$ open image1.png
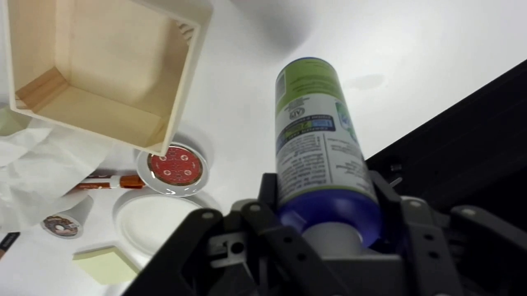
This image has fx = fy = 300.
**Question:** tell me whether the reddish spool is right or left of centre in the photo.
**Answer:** Left.

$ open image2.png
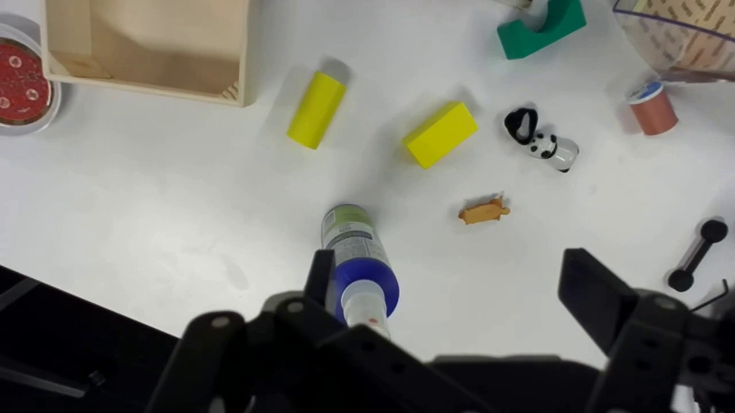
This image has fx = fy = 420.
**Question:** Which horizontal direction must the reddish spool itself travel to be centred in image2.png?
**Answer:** Left.

